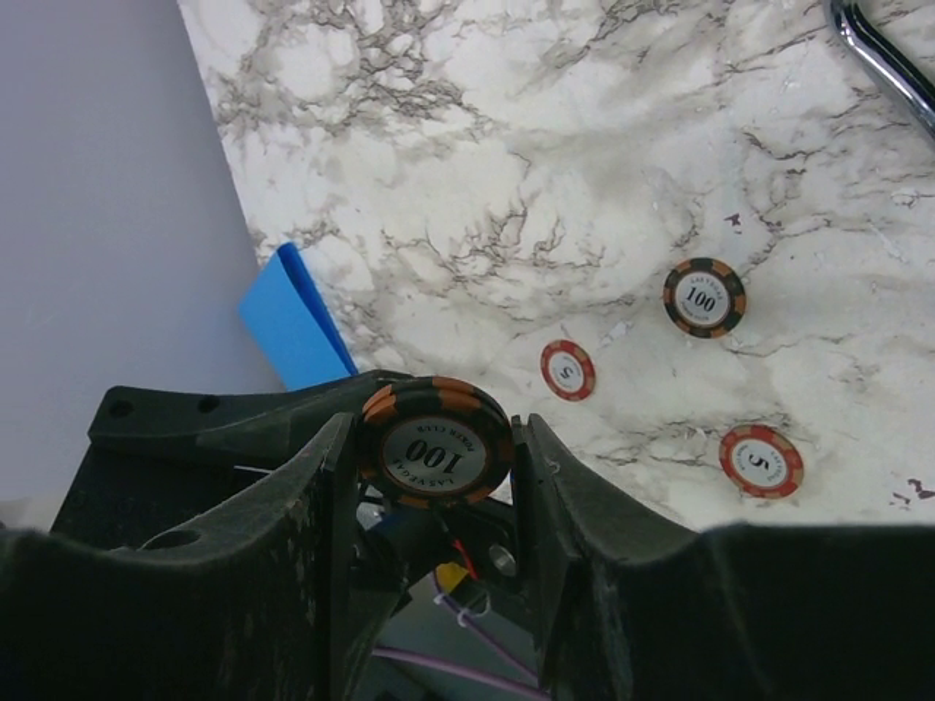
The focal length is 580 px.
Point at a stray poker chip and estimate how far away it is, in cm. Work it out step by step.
Position in the image: (761, 460)
Opposite edges: (720, 462), (802, 462)
Apparent span = 802 − 720 = 82 px
True span ≈ 3.9 cm
Distance = focal length × true span / apparent span = 580 × 3.9 / 82 = 27.6 cm
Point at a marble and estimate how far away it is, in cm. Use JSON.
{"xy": [491, 175], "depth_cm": 34.4}
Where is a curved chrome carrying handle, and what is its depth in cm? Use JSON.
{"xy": [884, 62], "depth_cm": 19.1}
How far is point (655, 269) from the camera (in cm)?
29.0
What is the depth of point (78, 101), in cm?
54.6
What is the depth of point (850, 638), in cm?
3.0
